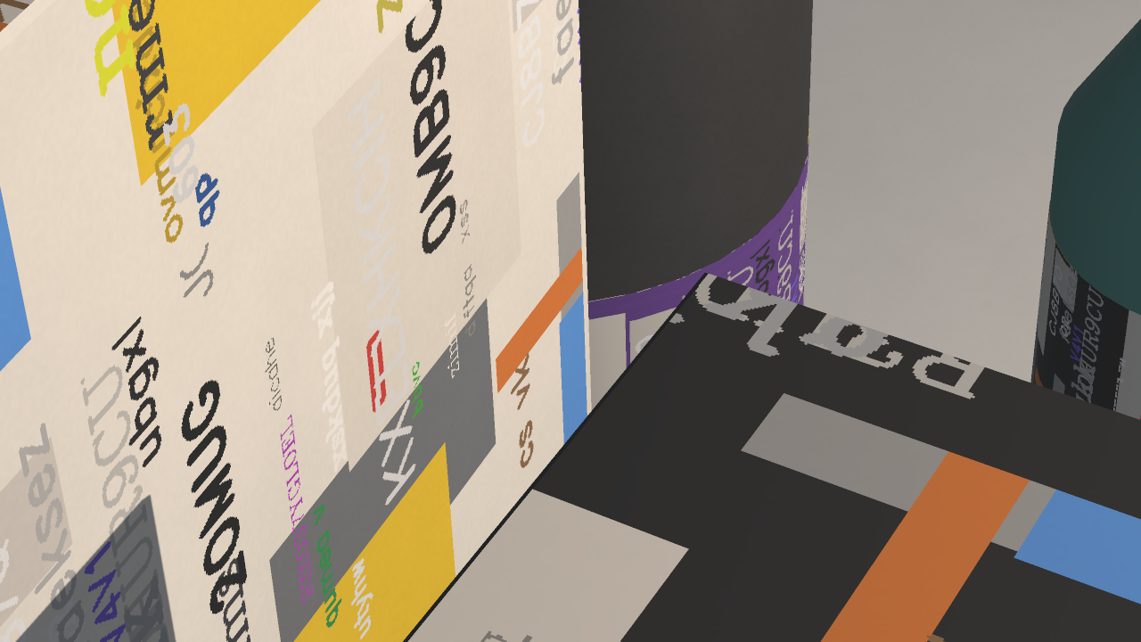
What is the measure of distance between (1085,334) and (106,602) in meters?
0.291

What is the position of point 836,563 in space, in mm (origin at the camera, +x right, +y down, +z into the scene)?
(21, 19, 227)

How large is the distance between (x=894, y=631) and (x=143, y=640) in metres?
0.089

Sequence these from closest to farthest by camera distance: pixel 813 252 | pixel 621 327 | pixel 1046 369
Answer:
pixel 621 327 < pixel 1046 369 < pixel 813 252

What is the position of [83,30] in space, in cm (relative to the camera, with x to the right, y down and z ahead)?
(-4.1, -2.4, 23.9)

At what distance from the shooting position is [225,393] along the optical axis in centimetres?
28.1

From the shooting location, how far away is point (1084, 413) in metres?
0.240

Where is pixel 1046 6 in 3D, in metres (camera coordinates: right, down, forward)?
(0.129, -0.085, 0.770)

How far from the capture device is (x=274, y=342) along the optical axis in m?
0.287

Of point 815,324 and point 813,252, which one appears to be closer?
point 815,324

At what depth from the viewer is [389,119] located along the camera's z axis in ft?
0.975

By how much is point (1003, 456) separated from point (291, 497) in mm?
92

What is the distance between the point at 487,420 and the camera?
1.132 ft

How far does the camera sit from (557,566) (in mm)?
228

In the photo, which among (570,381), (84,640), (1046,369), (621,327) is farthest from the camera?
(1046,369)

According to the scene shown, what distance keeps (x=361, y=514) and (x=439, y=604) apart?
0.309 feet

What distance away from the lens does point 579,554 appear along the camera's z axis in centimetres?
22.9

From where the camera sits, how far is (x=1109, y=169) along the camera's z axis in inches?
19.85

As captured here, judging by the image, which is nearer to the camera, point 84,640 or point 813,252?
point 84,640

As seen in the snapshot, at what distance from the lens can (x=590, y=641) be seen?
0.222 m

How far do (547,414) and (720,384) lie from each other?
0.395ft
